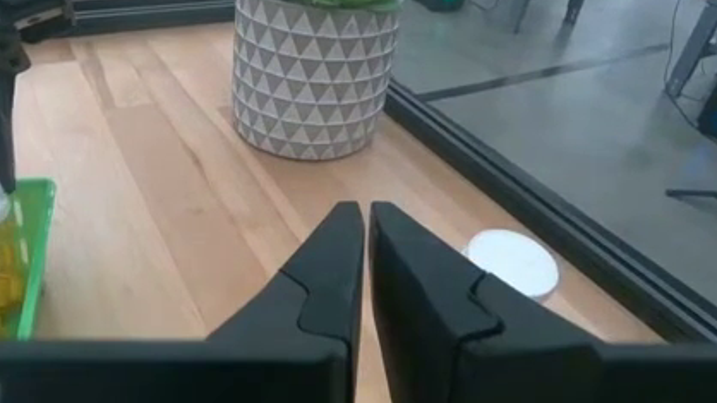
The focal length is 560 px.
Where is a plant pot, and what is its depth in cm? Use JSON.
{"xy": [313, 54], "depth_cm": 39.9}
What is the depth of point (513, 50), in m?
3.23
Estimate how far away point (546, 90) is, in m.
2.84
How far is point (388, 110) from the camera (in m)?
0.53
